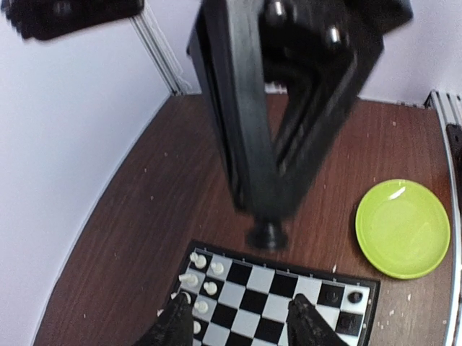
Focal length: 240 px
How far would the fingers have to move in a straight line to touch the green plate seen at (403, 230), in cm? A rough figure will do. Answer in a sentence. Right now, the green plate is 31 cm from the gripper tips.
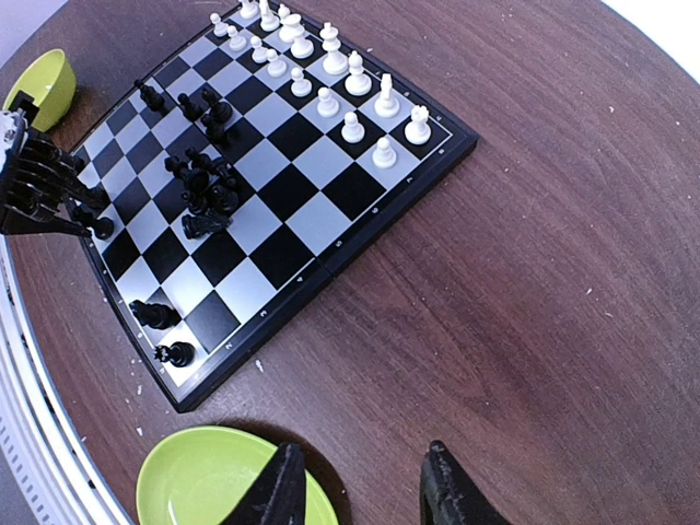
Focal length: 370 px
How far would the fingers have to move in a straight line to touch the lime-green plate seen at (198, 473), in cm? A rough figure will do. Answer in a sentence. Right now, the lime-green plate is 19 cm from the gripper tips.
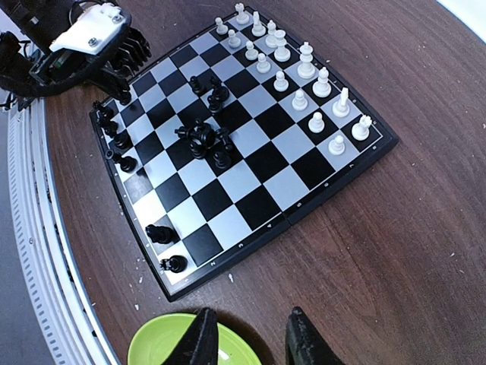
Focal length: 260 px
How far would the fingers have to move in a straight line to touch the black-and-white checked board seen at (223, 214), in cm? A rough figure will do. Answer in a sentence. Right now, the black-and-white checked board is 15 cm from the gripper tips.
